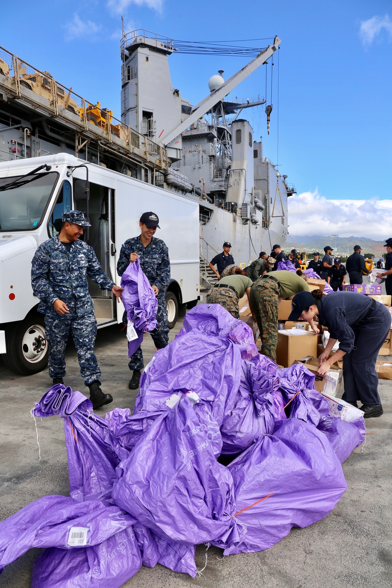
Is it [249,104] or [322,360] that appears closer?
[322,360]

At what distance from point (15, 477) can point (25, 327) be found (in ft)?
7.58

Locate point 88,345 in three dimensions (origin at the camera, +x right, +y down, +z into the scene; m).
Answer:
(-1.04, 0.49, 3.71)

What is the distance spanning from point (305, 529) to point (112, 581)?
3.44ft

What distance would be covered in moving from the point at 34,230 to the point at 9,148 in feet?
29.7

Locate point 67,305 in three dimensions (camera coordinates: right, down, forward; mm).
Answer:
(-1233, 114, 3676)

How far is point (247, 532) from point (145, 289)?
234 cm

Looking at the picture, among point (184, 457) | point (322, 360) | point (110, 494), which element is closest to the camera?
point (184, 457)

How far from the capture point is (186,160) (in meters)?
26.8

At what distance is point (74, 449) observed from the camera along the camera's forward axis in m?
2.11

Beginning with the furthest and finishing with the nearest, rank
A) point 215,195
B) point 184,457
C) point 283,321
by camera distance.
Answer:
point 215,195, point 283,321, point 184,457

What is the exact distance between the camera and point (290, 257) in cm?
1292

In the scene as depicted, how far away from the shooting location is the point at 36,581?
1.66 metres

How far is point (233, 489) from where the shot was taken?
1882 millimetres

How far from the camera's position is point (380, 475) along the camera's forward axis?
8.54 feet

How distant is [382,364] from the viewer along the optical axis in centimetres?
475

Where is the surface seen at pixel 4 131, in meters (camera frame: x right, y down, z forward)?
(-5.94, -5.06, 11.93)

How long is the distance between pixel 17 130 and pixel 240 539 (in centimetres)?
1374

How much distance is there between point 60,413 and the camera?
6.94 feet

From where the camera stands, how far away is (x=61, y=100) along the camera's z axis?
13.1 metres

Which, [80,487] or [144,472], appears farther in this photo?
[80,487]

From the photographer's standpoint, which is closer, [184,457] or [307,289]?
[184,457]

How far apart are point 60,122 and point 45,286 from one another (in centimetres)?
1145
